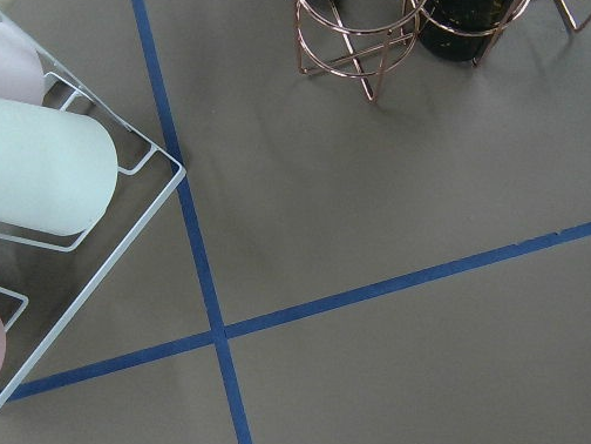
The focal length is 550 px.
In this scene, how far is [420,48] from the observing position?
436 mm

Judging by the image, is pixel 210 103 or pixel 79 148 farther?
pixel 210 103

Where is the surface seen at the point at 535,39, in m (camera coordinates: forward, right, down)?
(0.433, 0.193, -0.147)

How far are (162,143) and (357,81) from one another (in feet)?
0.529

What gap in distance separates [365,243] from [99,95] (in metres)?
0.241

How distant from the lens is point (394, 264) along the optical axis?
40.8cm

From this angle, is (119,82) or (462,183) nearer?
(462,183)

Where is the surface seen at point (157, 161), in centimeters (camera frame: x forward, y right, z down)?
(43.0, -10.7, -4.7)

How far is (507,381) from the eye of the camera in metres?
0.390

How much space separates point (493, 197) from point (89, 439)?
0.348 m

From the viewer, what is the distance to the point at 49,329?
1.354 feet

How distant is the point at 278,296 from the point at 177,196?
110 millimetres

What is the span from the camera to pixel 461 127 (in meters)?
0.424

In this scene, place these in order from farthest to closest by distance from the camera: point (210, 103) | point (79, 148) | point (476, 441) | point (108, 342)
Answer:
1. point (210, 103)
2. point (108, 342)
3. point (476, 441)
4. point (79, 148)

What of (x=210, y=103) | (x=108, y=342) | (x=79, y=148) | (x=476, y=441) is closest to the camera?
(x=79, y=148)

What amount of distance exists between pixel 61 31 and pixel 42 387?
0.279 m

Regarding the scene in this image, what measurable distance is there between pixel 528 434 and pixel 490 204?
0.555 ft

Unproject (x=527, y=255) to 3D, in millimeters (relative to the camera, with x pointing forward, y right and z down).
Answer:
(404, 175, 25)

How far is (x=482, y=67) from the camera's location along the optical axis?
43.1 centimetres

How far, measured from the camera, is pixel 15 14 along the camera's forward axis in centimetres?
45.8

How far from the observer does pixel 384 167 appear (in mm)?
421

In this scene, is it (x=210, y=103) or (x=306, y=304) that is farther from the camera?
(x=210, y=103)

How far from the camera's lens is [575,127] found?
41.9 cm
